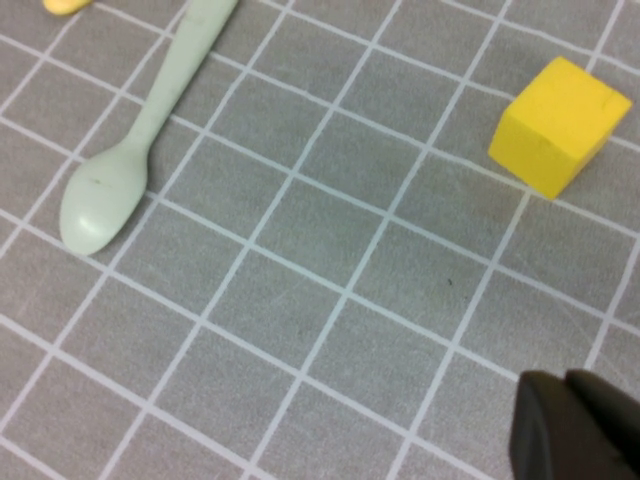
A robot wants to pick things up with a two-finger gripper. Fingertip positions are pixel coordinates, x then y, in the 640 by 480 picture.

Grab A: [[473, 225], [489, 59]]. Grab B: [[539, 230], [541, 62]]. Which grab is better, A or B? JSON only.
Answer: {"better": "B", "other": "slips"}

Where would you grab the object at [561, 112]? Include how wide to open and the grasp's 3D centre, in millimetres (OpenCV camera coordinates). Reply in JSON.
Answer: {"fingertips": [[494, 104], [607, 180]], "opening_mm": 58, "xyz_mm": [100, -49, 264]}

